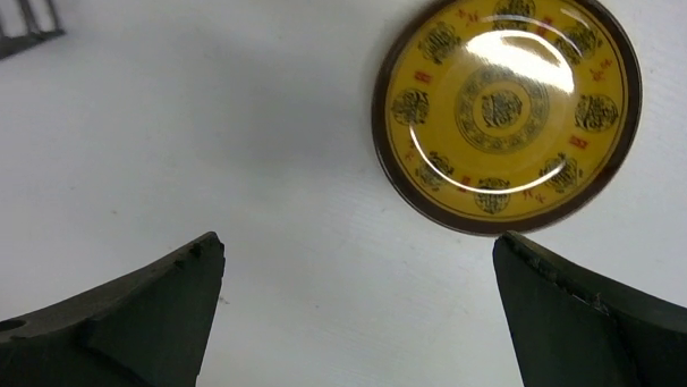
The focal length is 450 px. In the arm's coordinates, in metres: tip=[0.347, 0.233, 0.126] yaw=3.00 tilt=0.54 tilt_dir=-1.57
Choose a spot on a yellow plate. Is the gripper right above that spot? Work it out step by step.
Yellow plate: at (507, 104)
Spot straight below the gripper: (375, 146)
Offset right in the picture: about 0.077 m
Offset up in the picture: about 0.024 m
Picture right, in the arm's axes = (cos(yaw), sin(yaw)) = (cos(3.00), sin(3.00)) = (-0.990, 0.141)
Picture up, in the arm's axes = (-sin(yaw), cos(yaw)) = (-0.141, -0.990)
Move = offset right * picture right + offset up * picture up = 0.077 * (-0.990, 0.141) + 0.024 * (-0.141, -0.990) = (-0.080, -0.013) m
Target = tip + move = (0.347, 0.233) + (-0.080, -0.013) = (0.267, 0.220) m
Length of the move = sqrt((-0.080)^2 + (-0.013)^2) = 0.081 m
Lined up (within 0.02 m)? 0.081 >= 0.02, so no
